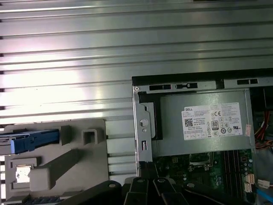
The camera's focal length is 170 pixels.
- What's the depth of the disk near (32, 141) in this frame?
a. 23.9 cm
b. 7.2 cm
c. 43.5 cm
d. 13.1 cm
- a
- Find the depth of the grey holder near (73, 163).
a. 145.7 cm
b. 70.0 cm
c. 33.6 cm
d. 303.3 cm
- c
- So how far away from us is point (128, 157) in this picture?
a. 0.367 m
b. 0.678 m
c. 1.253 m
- a
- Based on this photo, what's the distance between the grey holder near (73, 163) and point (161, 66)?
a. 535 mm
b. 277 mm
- b
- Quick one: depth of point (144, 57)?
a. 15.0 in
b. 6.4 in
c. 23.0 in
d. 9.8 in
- a
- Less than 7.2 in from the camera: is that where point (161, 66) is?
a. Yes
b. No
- b
